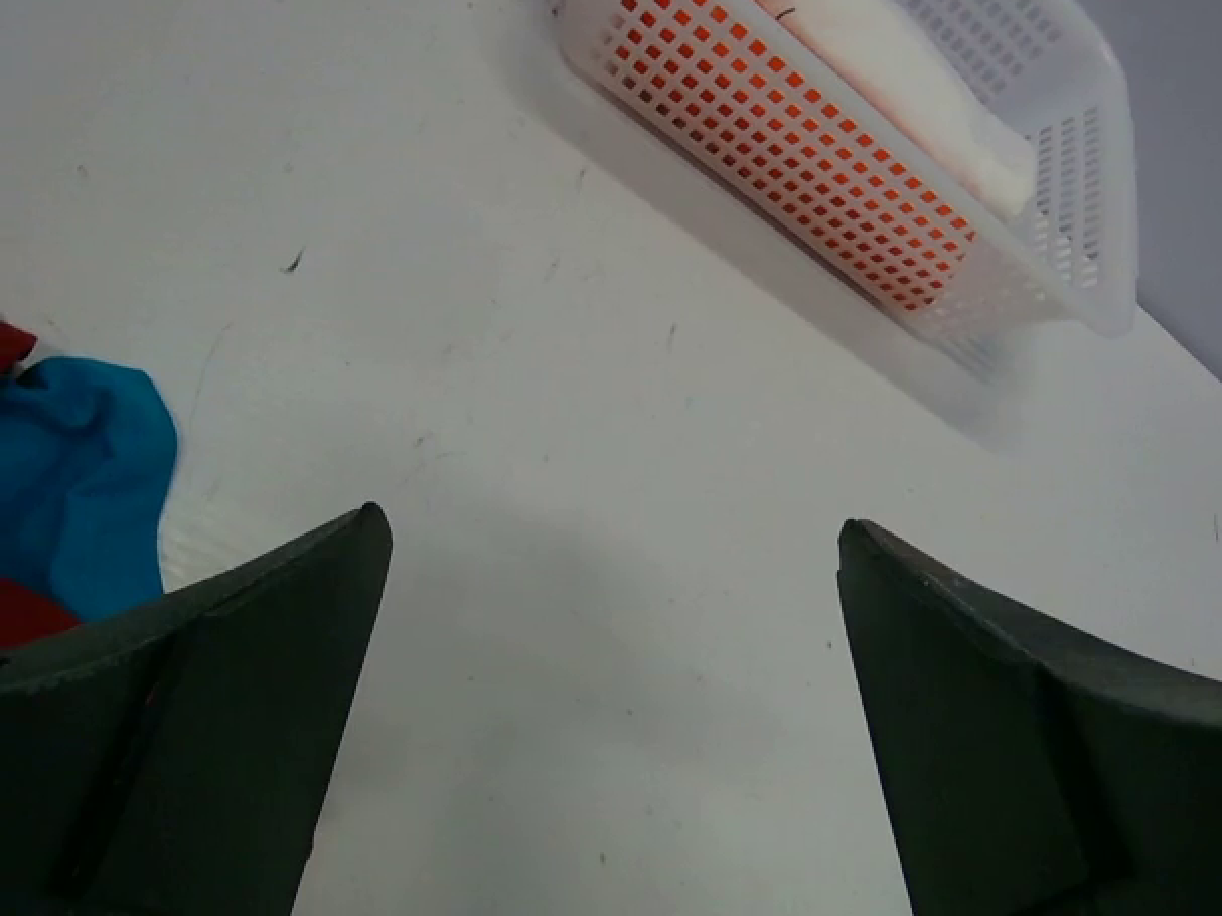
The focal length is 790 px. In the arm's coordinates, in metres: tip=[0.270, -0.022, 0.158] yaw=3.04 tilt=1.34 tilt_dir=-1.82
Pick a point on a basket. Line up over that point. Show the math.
Basket: at (1047, 212)
Spot straight below the gripper: (389, 637)
Error right in the picture ≈ 0.329 m
Error up in the picture ≈ 0.274 m
Picture right, in the arm's axes = (cos(yaw), sin(yaw)) = (cos(3.04), sin(3.04)) = (-0.995, 0.101)
Picture up, in the arm's axes = (-sin(yaw), cos(yaw)) = (-0.101, -0.995)
Move = error right × picture right + error up × picture up = 0.329 × (-0.995, 0.101) + 0.274 × (-0.101, -0.995) = (-0.355, -0.239) m
New position = tip + move = (0.270, -0.022) + (-0.355, -0.239) = (-0.085, -0.261) m
Length of the move = √((-0.355)² + (-0.239)²) = 0.428 m
Lined up before the move (within 0.02 m)? 0.428 ≥ 0.02, so no
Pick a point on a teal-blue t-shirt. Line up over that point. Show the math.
Teal-blue t-shirt: at (81, 474)
Spot straight below the gripper: (389, 637)
Error right in the picture ≈ -0.097 m
Error up in the picture ≈ 0.034 m
Picture right, in the arm's axes = (cos(yaw), sin(yaw)) = (cos(3.04), sin(3.04)) = (-0.995, 0.101)
Picture up, in the arm's axes = (-sin(yaw), cos(yaw)) = (-0.101, -0.995)
Move = error right × picture right + error up × picture up = -0.097 × (-0.995, 0.101) + 0.034 × (-0.101, -0.995) = (0.093, -0.044) m
New position = tip + move = (0.270, -0.022) + (0.093, -0.044) = (0.363, -0.066) m
Length of the move = √(0.093² + (-0.044)²) = 0.103 m
Lined up before the move (within 0.02 m)? 0.103 ≥ 0.02, so no
